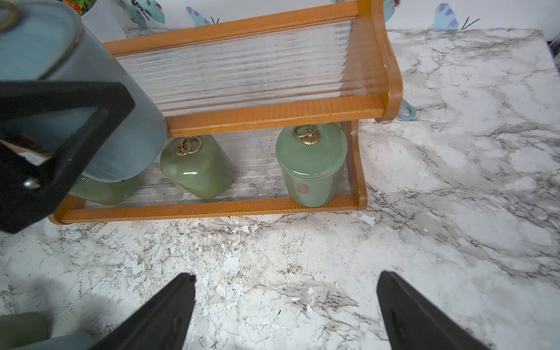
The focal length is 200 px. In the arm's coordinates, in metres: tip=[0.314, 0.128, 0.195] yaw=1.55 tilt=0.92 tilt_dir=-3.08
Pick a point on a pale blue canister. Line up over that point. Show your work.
Pale blue canister: pixel (129, 142)
Where the gripper would land: (298, 280)
Offset right in the image ≈ -0.112 m
Offset up in the image ≈ 0.085 m
Image right, in the arm's axes = (cos(yaw), sin(yaw)) = (cos(1.55), sin(1.55)) = (0.021, 1.000)
Image up, in the arm's axes = (-sin(yaw), cos(yaw)) = (-1.000, 0.021)
Move = offset right × image right + offset up × image up = -0.112 × (0.021, 1.000) + 0.085 × (-1.000, 0.021) = (-0.087, -0.110) m
Target = tip + move = (0.314, 0.128) + (-0.087, -0.110) = (0.227, 0.018) m
Distance to move = √((-0.087)² + (-0.110)²) = 0.140 m
Already lined up (within 0.02 m)? 0.140 ≥ 0.02, so no
